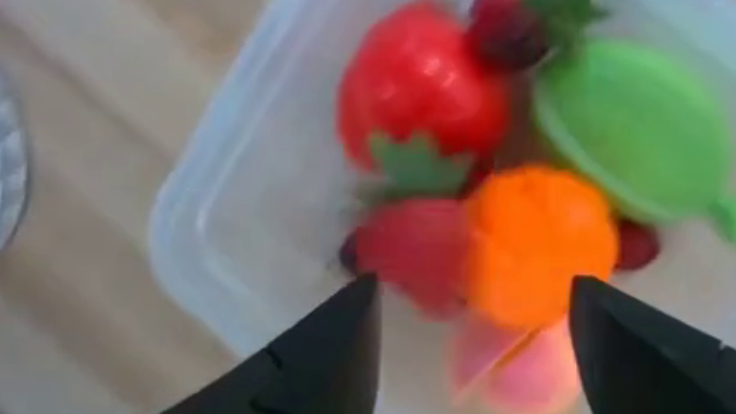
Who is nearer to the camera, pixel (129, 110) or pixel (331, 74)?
pixel (331, 74)
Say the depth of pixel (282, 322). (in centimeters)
26.2
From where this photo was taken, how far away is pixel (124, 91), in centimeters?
26.7
